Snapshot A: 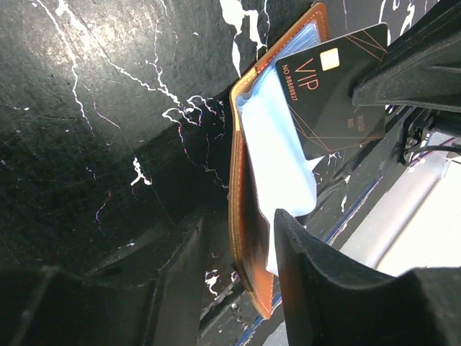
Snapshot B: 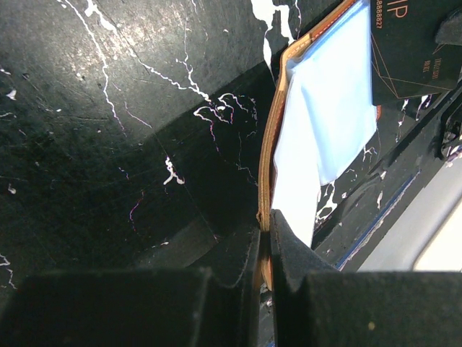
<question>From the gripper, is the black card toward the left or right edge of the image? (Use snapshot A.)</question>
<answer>Right.</answer>
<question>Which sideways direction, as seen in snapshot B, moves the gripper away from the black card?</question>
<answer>Left.</answer>
